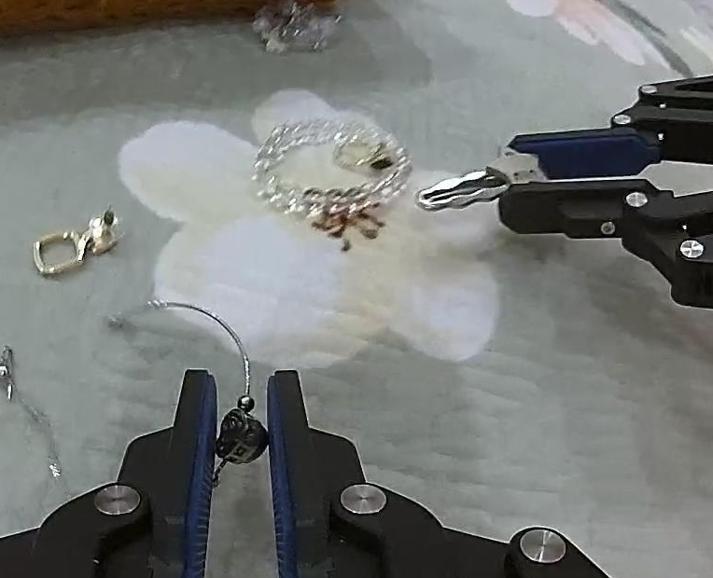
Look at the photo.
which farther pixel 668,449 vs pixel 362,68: pixel 362,68
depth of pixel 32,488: 5 inches
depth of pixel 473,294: 8 inches
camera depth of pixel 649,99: 8 inches
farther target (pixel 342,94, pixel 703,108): pixel 342,94
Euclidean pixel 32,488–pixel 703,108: 10 inches
